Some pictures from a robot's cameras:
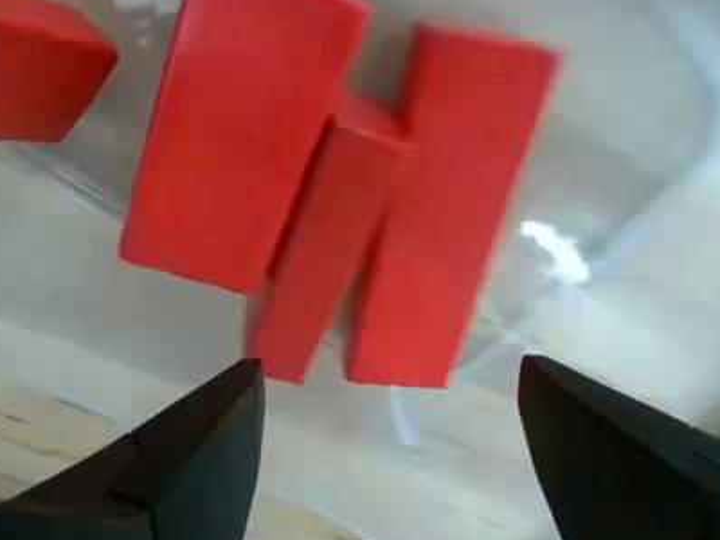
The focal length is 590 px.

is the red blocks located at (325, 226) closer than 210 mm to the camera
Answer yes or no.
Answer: Yes
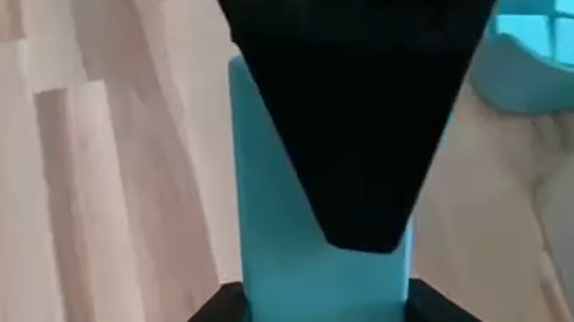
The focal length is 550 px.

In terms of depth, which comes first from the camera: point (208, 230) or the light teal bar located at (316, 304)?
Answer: The light teal bar located at (316, 304)
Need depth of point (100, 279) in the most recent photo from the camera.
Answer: 303 mm
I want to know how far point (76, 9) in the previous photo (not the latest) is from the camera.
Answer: 124 mm
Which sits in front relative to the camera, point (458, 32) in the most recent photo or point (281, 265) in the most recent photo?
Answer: Point (458, 32) in the most recent photo
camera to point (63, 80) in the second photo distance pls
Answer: 343 mm
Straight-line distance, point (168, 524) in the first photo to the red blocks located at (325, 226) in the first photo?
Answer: 70 mm
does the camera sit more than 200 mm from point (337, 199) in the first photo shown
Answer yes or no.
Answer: No
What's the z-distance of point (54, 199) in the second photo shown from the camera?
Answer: 317 mm
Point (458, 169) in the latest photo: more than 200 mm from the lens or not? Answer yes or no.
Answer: Yes
